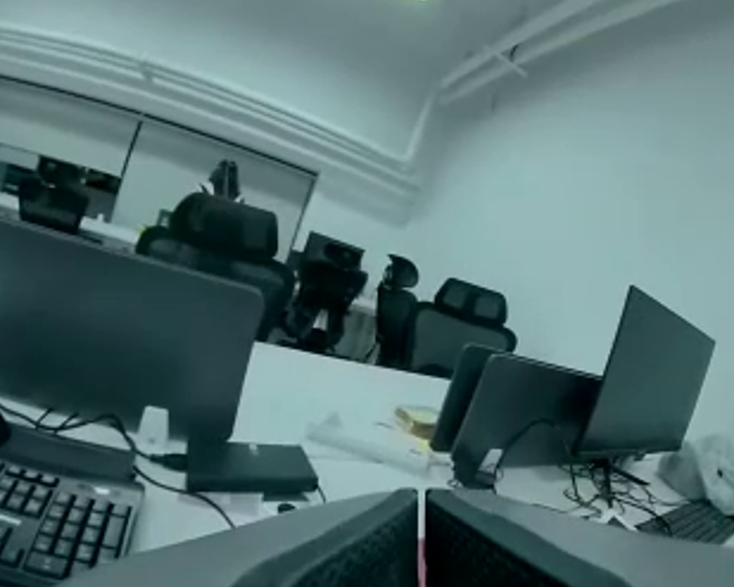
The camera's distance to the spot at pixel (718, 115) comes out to 106 cm.
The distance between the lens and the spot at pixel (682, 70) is 125 cm.
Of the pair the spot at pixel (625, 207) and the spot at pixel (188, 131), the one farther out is the spot at pixel (188, 131).
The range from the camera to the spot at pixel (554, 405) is 69 cm.
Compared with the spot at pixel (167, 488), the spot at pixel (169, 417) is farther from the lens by 8 cm.
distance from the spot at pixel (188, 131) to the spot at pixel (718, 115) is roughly 396 cm
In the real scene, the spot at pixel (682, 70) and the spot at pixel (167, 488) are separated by 245 cm, point to point.
